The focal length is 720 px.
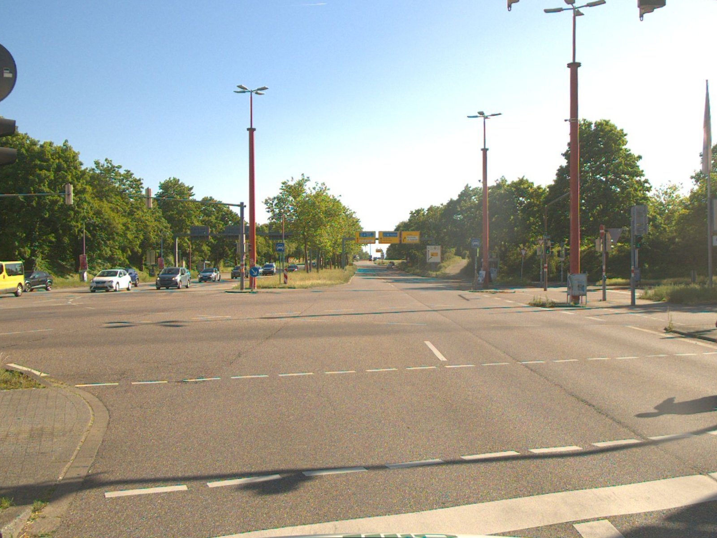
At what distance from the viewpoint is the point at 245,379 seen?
1027 cm

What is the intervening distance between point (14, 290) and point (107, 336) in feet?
94.2

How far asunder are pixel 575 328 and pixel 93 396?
13.1m

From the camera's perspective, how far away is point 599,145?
70981 millimetres

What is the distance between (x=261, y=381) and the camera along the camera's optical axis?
1011 cm

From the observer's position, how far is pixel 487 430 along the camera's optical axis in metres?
7.00

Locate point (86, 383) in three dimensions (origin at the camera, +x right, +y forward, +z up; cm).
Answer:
(-374, 998, -150)

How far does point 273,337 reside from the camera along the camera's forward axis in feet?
52.4

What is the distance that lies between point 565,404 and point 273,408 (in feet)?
11.1

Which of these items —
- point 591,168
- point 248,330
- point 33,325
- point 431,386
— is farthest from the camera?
point 591,168

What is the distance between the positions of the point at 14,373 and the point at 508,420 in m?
6.60

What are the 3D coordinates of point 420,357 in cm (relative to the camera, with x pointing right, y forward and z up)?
(107, 1255, -147)

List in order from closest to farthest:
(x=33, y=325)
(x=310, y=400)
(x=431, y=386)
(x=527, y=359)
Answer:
(x=310, y=400)
(x=431, y=386)
(x=527, y=359)
(x=33, y=325)

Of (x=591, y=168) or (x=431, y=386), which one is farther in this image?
(x=591, y=168)

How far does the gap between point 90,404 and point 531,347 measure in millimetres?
8824

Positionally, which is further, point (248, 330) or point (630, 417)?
point (248, 330)

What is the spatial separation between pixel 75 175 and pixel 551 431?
6545cm

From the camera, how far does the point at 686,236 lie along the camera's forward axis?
6964 centimetres

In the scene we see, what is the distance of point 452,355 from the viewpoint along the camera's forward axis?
42.5 ft

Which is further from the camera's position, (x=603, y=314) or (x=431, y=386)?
(x=603, y=314)

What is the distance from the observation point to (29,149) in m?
64.4

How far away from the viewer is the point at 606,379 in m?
10.4

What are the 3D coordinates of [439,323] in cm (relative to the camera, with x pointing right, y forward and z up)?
(223, 1992, -143)
